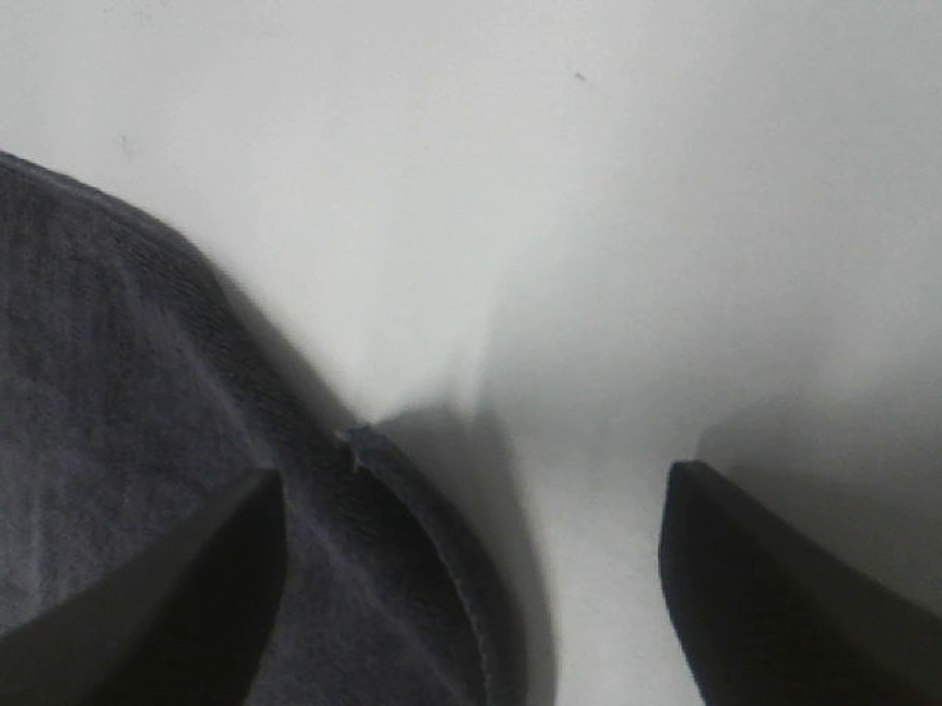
Prompt: does the tool need to go right to center on the dark grey plush terry towel seen at (152,368)
Response: No

Prompt: If the hand keeps moving straight where it points, how far until the fingertips are level with the dark grey plush terry towel seen at (152,368)?
Response: About 0.075 m

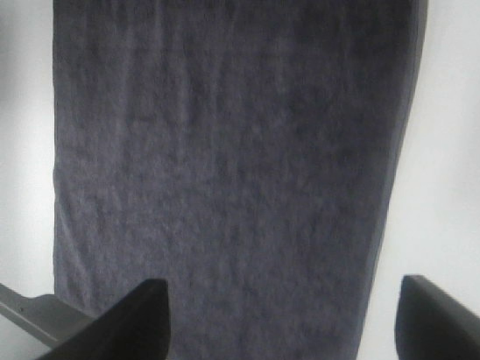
Prompt: does the tool need to go right to center on the dark grey plush terry towel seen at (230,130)
Response: No

Prompt: If the hand keeps moving straight where it points, how far until the fingertips are level with the dark grey plush terry towel?
Response: About 0.232 m

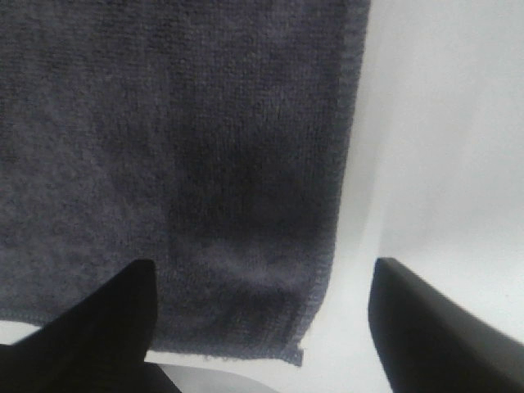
Prompt: does the tool need to go right to center on the dark grey plush terry towel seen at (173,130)
Response: No

Prompt: If the hand keeps moving straight where it points, how far until the fingertips are level with the dark grey plush terry towel?
Response: About 0.027 m

